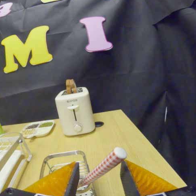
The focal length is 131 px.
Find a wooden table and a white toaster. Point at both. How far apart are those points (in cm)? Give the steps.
Wooden table: at (121, 137), depth ≈ 39.5 cm
White toaster: at (75, 112), depth ≈ 42.5 cm
Gap across the image ≈ 17.2 cm
Depth gap = 42.5 − 39.5 = 3.0 cm
Straight-line distance = √(gap across the image² + depth gap²) = √(17.2² + 3.0²) = 17.5 cm
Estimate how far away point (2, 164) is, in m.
0.194
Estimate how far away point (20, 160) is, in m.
0.303
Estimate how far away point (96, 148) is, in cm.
35.0
